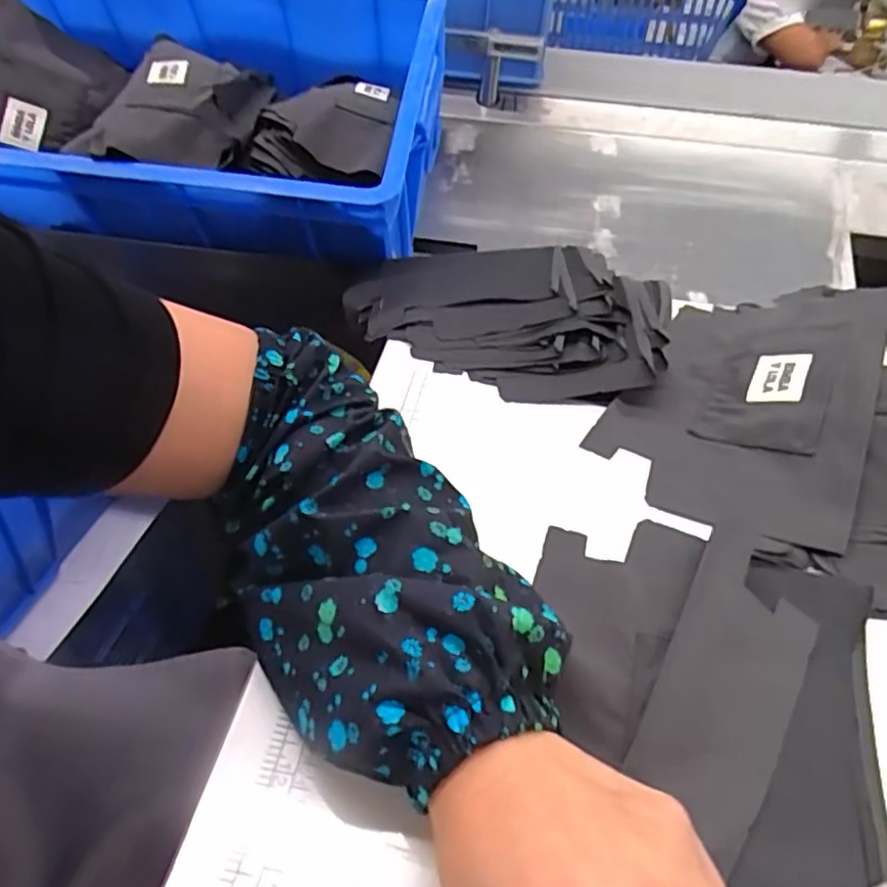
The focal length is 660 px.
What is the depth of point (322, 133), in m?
0.643
